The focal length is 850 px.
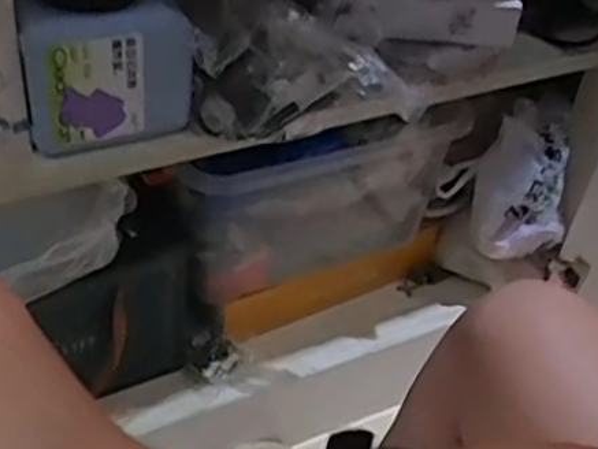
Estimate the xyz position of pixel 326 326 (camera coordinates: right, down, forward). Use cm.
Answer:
(3.2, 11.9, 98.9)

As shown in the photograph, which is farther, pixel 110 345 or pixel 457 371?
pixel 110 345

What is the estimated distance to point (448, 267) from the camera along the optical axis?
3.448 feet

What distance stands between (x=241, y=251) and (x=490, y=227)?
281 mm

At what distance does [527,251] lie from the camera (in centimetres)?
98.6

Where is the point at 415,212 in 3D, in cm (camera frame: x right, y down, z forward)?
(13.6, -1.4, 100.0)

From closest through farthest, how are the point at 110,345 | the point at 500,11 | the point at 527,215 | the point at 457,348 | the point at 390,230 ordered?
1. the point at 457,348
2. the point at 500,11
3. the point at 110,345
4. the point at 527,215
5. the point at 390,230

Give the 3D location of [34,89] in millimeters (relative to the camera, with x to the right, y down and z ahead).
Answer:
(-187, -95, 592)

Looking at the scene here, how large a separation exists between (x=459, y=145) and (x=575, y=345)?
342mm

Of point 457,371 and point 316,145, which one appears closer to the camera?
point 457,371

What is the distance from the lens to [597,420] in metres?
0.647

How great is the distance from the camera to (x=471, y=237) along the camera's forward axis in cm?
101.4

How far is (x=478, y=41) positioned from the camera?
72.1cm

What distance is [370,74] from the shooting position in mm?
664

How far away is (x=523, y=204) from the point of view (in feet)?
2.987

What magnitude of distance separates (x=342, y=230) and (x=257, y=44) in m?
0.347

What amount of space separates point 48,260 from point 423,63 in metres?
0.350

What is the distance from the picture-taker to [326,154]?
0.795 m

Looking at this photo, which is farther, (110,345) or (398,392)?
(398,392)

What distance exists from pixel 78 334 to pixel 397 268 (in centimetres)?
41.5

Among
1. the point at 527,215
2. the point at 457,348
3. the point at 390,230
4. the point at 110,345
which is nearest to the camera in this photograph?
the point at 457,348

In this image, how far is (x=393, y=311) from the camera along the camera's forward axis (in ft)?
3.381

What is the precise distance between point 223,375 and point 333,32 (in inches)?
15.60
